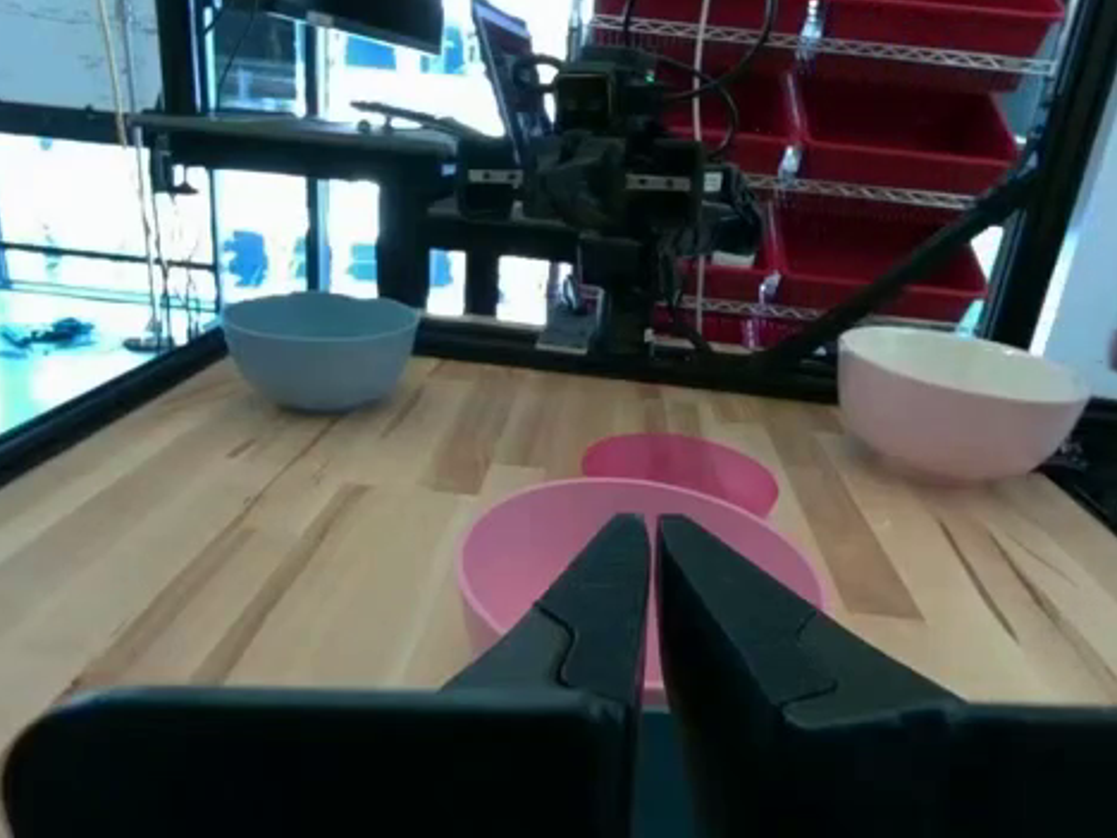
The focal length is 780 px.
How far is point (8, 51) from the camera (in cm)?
267.5
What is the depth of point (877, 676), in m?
0.061
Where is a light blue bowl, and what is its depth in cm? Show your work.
Position in the image: (321, 347)
Endpoints: (230, 353), (411, 353)
Apparent size = 411 - 230 = 181 px
Physical size ≈ 13.3 cm
Depth = focal length * physical size / apparent size = 780 * 13.3 / 181 = 57.3 cm
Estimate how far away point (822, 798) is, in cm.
5.3
